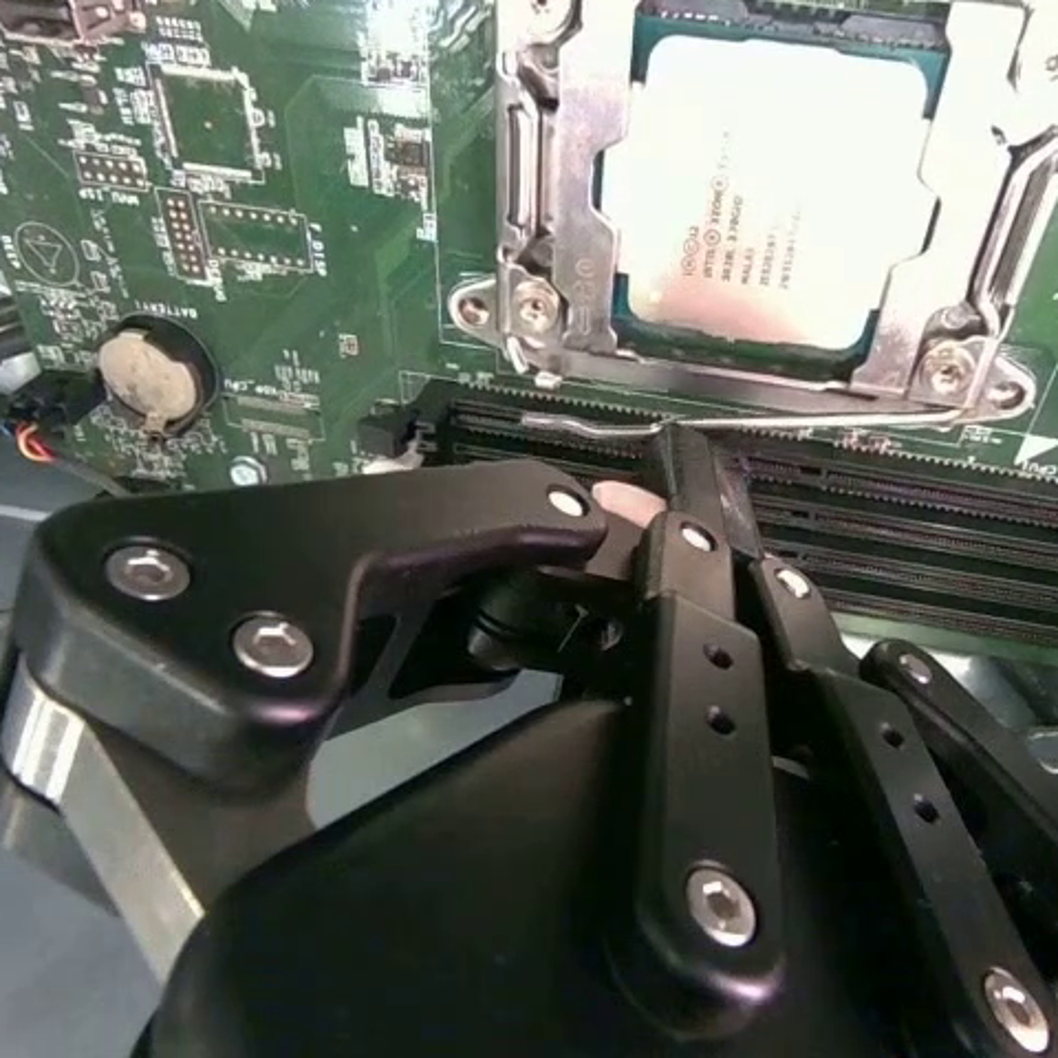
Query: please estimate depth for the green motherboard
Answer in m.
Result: about 0.150 meters
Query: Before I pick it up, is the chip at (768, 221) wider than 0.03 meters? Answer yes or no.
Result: yes
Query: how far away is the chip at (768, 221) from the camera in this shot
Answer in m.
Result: about 0.132 meters
